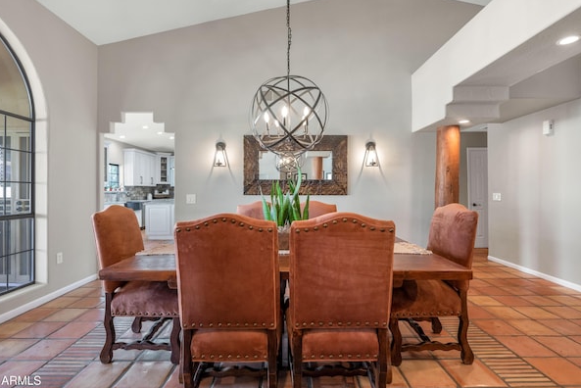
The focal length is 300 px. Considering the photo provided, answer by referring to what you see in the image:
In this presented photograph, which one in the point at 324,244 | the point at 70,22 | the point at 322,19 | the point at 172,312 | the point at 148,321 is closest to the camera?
the point at 324,244

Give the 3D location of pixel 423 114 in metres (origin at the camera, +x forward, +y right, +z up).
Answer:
(3.77, 1.66, 1.00)

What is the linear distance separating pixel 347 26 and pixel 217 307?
4025 mm

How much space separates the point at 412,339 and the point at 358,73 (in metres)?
3.26

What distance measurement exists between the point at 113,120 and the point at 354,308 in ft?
12.8

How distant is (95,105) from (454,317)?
185 inches

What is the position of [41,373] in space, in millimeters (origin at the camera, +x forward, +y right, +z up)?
(1807, -1515, -1093)

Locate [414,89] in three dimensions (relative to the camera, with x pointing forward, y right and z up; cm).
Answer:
(400, 164, 138)

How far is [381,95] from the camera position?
409cm

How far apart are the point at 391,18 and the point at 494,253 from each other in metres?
3.78

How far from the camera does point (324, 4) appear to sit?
160 inches

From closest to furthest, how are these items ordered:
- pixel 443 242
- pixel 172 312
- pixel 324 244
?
pixel 324 244
pixel 172 312
pixel 443 242

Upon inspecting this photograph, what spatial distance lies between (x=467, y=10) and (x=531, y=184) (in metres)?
2.47

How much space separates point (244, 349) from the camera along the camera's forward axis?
1464mm

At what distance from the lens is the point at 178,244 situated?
4.49 ft

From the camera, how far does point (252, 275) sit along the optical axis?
1.40 metres

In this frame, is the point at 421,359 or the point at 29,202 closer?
the point at 421,359

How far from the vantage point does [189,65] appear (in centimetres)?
396

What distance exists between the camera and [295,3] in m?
4.04

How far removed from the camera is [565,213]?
11.5ft

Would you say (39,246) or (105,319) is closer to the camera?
(105,319)

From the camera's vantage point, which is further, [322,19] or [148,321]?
[322,19]

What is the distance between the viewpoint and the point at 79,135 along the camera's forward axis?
11.5 feet
